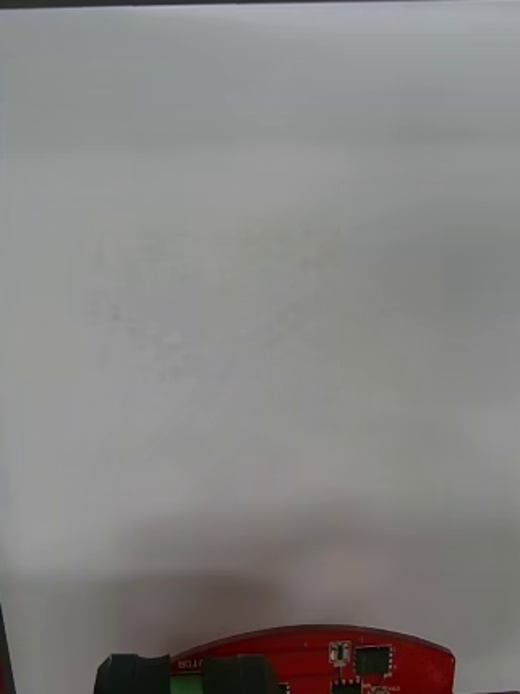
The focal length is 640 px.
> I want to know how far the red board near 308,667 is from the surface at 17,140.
0.107m.
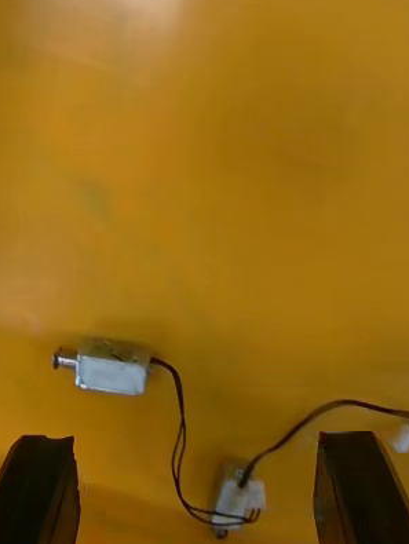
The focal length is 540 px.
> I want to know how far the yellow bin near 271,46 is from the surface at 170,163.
0.042m.
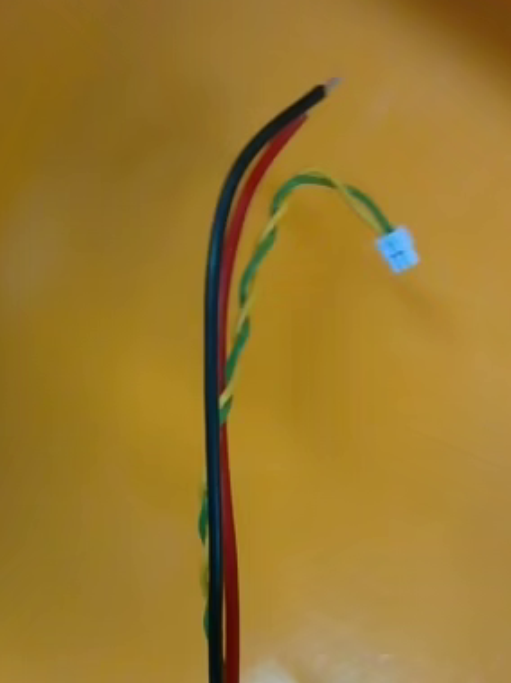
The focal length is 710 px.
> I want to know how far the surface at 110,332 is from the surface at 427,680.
0.099m.
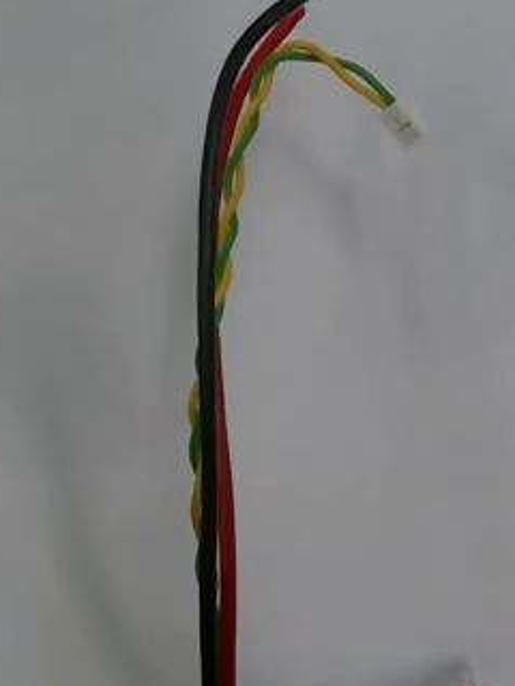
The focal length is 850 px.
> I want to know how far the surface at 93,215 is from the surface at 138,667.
0.084m.
